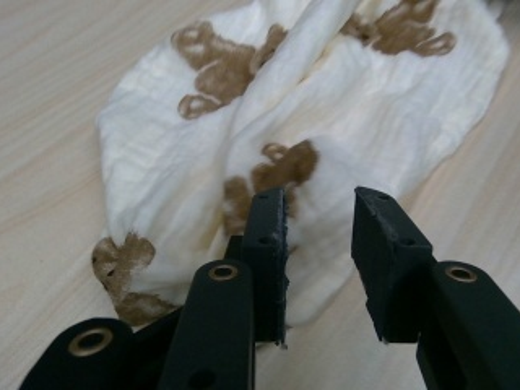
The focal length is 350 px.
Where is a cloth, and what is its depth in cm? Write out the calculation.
Pixel: (316, 96)
Endpoints: (103, 162), (437, 162)
Span in the image = 437 - 103 = 334 px
Real span ≈ 16.3 cm
Depth = focal length * real span / span in the image = 350 * 16.3 / 334 = 17.1 cm
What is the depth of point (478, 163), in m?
0.18
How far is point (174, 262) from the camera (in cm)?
13.1
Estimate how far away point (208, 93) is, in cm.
18.7
